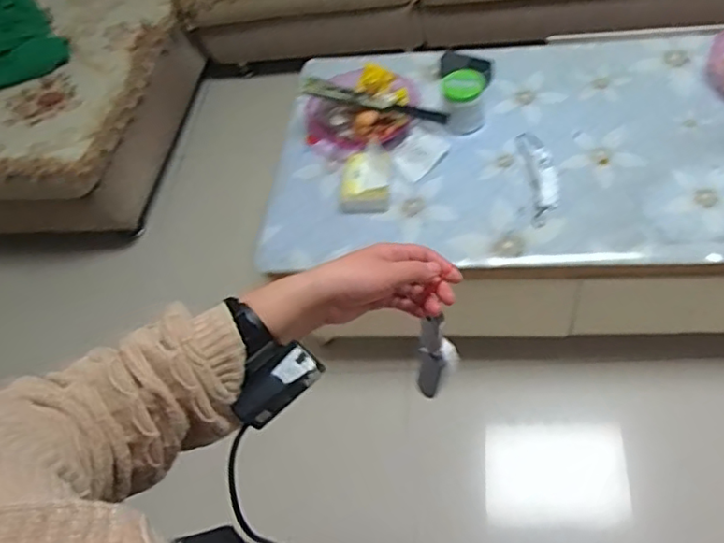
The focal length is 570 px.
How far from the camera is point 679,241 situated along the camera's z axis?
1.015 meters

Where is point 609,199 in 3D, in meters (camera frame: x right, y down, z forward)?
(0.500, -0.145, 1.093)

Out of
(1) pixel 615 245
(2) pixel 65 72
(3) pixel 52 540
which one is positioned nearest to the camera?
(3) pixel 52 540

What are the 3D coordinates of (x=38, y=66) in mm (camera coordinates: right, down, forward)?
(-800, -521, 1530)

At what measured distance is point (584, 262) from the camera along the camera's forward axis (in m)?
1.039

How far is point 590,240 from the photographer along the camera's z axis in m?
1.052

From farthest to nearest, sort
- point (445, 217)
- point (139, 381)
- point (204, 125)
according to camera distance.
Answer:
point (204, 125)
point (445, 217)
point (139, 381)

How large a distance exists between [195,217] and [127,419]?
146.2cm

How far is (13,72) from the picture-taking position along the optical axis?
151.0 centimetres

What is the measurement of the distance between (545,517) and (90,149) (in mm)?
1827

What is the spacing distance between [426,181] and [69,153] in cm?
84.7

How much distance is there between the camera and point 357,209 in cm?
116.8

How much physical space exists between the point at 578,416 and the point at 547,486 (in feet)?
0.940

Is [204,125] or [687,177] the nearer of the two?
[687,177]

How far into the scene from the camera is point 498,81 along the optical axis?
129.5 cm

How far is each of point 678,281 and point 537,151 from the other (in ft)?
1.284

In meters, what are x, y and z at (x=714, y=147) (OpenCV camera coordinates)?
(0.741, -0.260, 1.100)

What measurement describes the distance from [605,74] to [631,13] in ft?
2.118

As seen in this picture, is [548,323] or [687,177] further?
[548,323]

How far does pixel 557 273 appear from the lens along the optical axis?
41.45 inches

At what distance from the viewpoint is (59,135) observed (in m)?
1.459

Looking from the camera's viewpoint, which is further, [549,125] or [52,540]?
[549,125]

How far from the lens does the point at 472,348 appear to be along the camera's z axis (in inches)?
52.92
